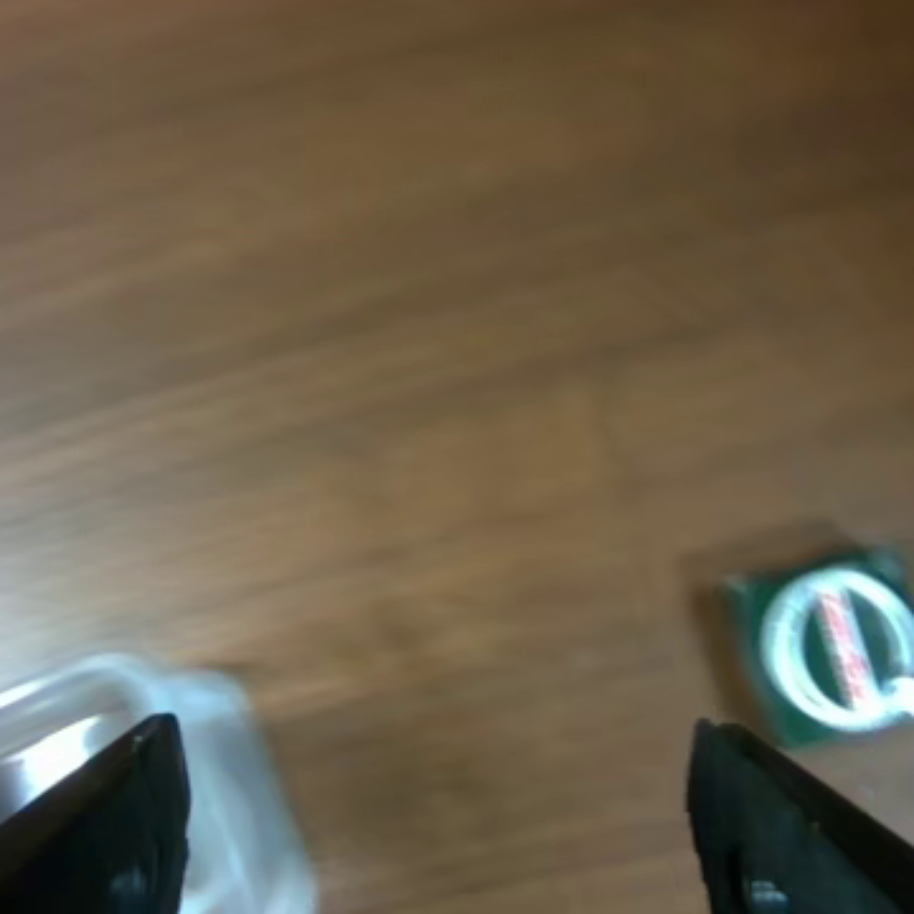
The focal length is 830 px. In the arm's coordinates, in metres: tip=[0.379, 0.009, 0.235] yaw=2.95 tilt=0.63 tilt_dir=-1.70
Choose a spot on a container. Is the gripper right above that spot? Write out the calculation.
Container: pixel (6, 745)
Going straight down, the gripper lands at: (488, 659)
Offset right in the image ≈ -0.201 m
Offset up in the image ≈ -0.038 m
Image right, in the arm's axes = (cos(yaw), sin(yaw)) = (cos(2.95), sin(2.95)) = (-0.982, 0.190)
Image up, in the arm's axes = (-sin(yaw), cos(yaw)) = (-0.190, -0.982)
Move = offset right × image right + offset up × image up = -0.201 × (-0.982, 0.190) + (-0.038) × (-0.190, -0.982) = (0.205, -0.001) m
New position = tip + move = (0.379, 0.009) + (0.205, -0.001) = (0.584, 0.008) m
Length of the move = √(0.205² + (-0.001)²) = 0.205 m
Lined up (within 0.02 m)? 0.205 ≥ 0.02, so no
